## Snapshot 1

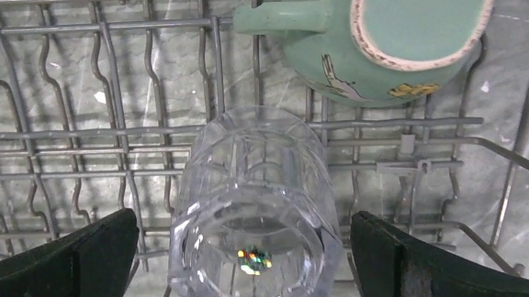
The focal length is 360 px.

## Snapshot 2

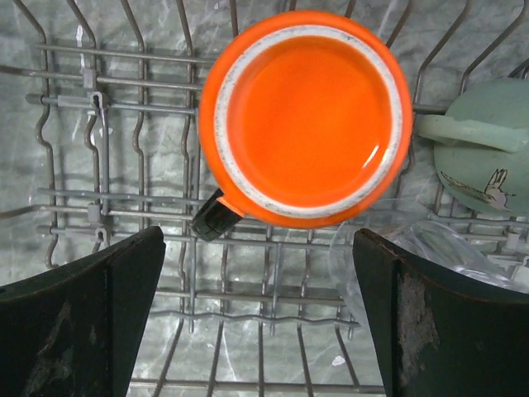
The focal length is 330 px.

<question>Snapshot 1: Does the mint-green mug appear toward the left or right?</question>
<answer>Right</answer>
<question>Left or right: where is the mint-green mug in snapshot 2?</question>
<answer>Right</answer>
